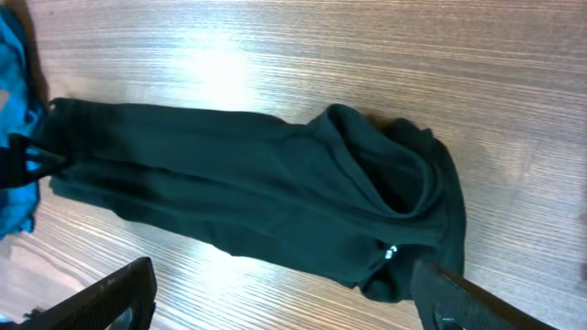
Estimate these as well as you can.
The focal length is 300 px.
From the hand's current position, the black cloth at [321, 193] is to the right.
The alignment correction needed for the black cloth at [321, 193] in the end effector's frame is 3 centimetres right and 8 centimetres down.
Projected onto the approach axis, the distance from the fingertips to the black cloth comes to 20 centimetres.
